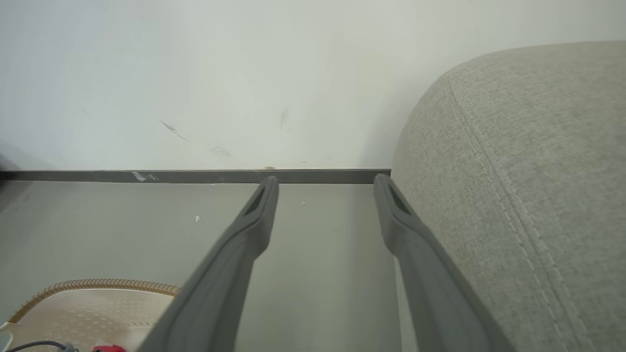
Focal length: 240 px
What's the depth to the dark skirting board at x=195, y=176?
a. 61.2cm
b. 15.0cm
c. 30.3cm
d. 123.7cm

a

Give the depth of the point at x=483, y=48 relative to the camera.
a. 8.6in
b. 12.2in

b

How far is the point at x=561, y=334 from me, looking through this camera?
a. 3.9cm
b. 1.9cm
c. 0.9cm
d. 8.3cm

d

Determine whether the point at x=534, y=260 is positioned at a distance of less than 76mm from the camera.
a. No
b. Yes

a

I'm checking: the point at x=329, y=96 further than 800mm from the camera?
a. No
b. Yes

a

